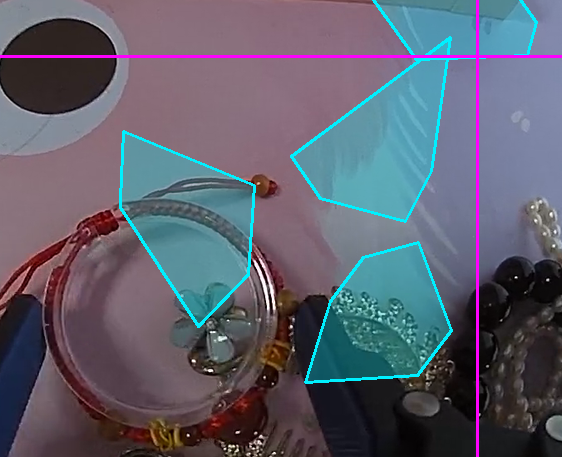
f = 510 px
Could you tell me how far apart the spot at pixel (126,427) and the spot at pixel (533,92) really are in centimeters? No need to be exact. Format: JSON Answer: {"result_cm": 22}
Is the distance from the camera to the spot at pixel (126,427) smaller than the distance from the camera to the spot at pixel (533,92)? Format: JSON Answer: {"result": true}
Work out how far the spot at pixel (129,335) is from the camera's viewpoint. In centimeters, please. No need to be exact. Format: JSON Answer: {"result_cm": 14}
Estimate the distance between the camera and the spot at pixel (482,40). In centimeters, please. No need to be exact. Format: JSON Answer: {"result_cm": 23}
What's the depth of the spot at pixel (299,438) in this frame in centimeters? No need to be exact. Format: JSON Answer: {"result_cm": 14}
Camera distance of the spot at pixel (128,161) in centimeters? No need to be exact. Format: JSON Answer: {"result_cm": 16}
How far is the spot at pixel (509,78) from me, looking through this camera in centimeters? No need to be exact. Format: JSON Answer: {"result_cm": 22}
